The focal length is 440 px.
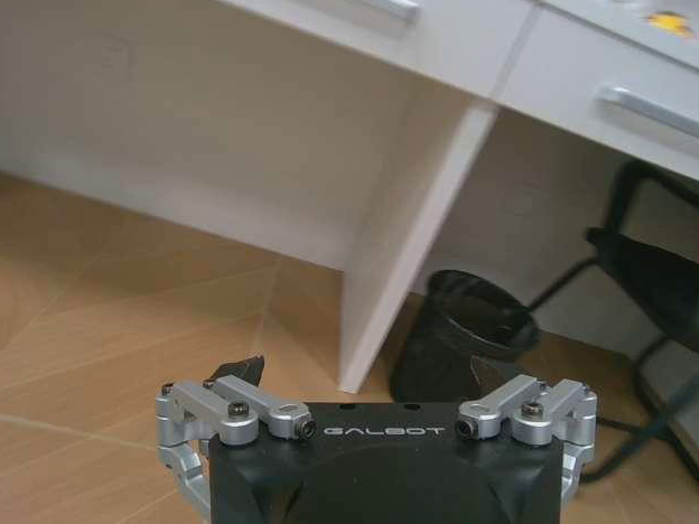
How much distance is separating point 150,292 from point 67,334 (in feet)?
0.593

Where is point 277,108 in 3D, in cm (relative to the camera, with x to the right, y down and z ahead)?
(-16.6, -35.4, 100.6)

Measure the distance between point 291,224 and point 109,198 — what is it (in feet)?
1.548

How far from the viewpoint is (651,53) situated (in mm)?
479

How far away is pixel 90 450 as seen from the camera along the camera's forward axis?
62.0 cm

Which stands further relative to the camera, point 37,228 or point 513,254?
point 513,254

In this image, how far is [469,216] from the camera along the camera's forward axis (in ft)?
3.704

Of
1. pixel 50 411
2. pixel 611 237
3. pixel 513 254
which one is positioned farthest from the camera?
pixel 513 254

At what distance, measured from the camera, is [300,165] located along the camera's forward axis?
107.9 cm

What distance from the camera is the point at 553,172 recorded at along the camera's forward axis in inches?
42.65

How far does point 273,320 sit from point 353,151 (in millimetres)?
445

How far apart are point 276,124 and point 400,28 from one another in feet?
1.948

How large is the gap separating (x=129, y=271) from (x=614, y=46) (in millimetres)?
940

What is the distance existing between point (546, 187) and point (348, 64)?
0.572 meters

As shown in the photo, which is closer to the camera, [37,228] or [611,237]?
[611,237]

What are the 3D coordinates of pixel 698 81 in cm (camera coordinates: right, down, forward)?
(39.1, -20.3, 49.0)

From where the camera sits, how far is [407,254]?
67.1cm

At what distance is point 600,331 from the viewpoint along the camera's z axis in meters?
1.348

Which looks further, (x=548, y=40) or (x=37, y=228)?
(x=37, y=228)

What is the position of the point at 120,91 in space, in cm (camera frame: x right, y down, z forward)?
(-52.1, -38.9, 98.8)

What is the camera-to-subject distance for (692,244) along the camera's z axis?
1.147 metres

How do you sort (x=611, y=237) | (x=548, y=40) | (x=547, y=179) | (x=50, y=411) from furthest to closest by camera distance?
(x=547, y=179), (x=611, y=237), (x=50, y=411), (x=548, y=40)

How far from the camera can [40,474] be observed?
1.888ft
